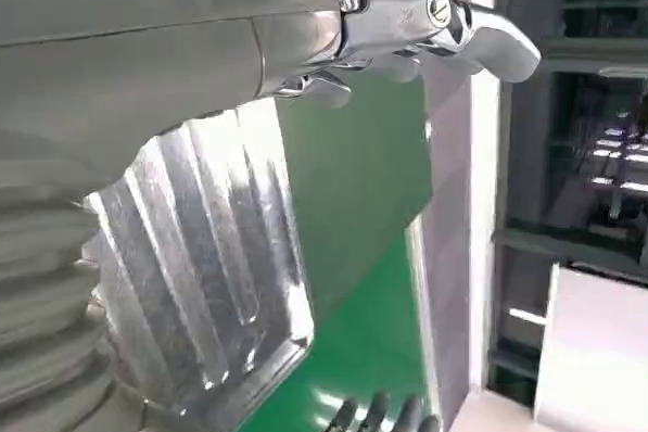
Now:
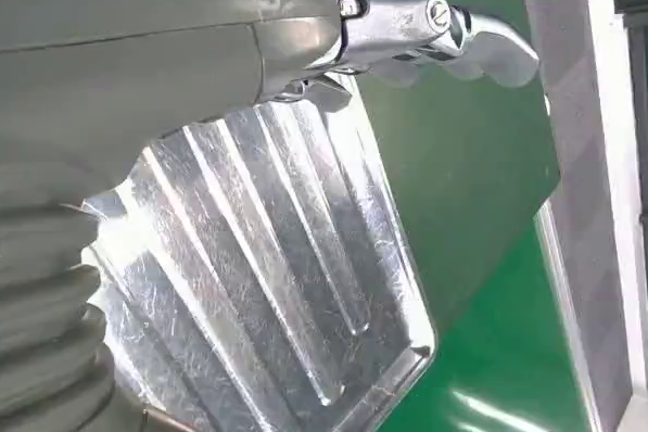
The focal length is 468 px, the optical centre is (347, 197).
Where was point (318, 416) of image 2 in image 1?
[201, 398]
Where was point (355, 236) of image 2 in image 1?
[254, 233]
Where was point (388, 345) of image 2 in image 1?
[270, 336]
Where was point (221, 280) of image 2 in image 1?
[126, 266]
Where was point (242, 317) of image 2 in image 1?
[142, 302]
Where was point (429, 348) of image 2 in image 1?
[306, 341]
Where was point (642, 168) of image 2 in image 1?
[497, 193]
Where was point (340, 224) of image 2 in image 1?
[241, 221]
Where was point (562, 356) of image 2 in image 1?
[415, 354]
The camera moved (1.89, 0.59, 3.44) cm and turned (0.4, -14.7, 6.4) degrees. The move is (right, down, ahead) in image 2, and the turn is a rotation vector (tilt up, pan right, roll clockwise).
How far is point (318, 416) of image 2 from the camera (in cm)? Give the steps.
Match in image 1: (201, 398)
Lens distortion: small
Without the rotation = (201, 398) rotated by (-0.4, 14.7, -6.4) degrees = (347, 402)
Disparity in x = 347 − 318 = 29 px
Pixels from centre = 347 − 347 = 0 px
Depth = (focal length × move right − pixels from centre × move ahead) / disparity = (468 × 1.89 − 0 × 3.44) / 29 = (884.52 − 0) / 29 = 884.52 / 29 = 30.5 cm
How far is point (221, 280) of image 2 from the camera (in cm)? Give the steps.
Match in image 1: (126, 266)
Lens distortion: small
Without the rotation = (126, 266) rotated by (-0.4, 14.7, -6.4) degrees = (267, 280)
Disparity in x = 267 − 221 = 46 px
Pixels from centre = 267 − 347 = -80 px
Depth = (focal length × move right − pixels from centre × move ahead) / disparity = (468 × 1.89 − (-80) × 3.44) / 46 = (884.52 − (-275.2)) / 46 = 1159.72 / 46 = 25.2 cm
